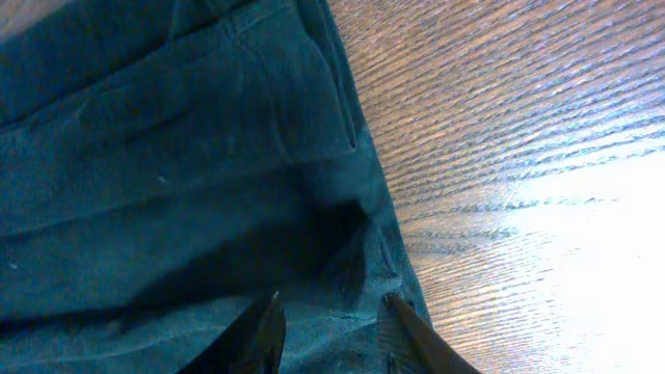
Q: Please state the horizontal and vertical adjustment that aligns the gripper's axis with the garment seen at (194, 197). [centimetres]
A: left by 5.8; up by 0.6
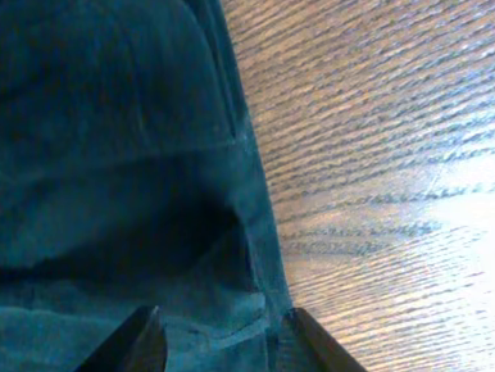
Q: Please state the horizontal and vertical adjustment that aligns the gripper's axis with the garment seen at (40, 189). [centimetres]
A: left by 6.3; up by 0.7
